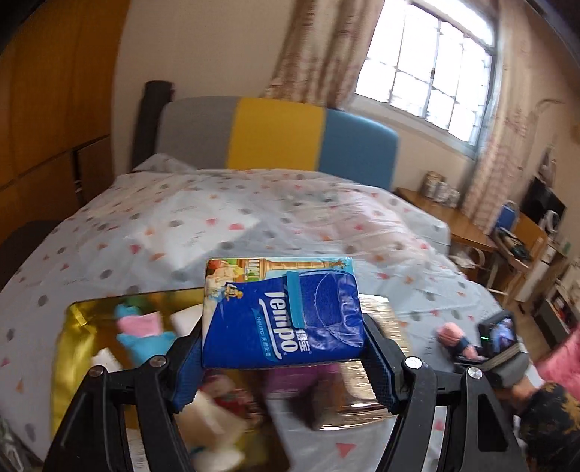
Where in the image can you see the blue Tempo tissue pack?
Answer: (281, 310)
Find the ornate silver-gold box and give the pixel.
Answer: (365, 408)
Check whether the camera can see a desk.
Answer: yes
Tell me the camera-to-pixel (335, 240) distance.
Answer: 65 cm
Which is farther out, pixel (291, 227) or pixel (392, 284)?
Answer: pixel (291, 227)
